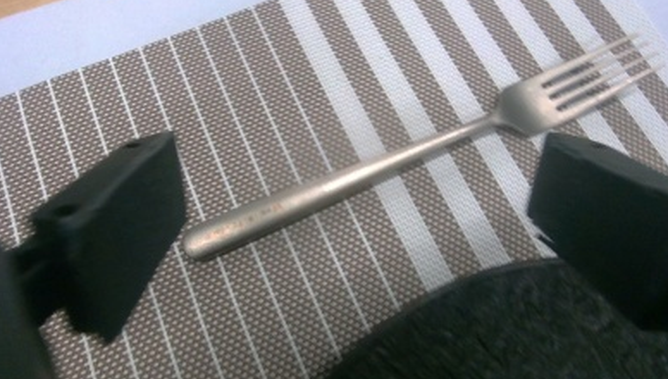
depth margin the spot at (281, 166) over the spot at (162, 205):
6 centimetres
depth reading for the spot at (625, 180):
7 centimetres
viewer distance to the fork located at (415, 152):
15 centimetres
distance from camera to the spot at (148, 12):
16 centimetres
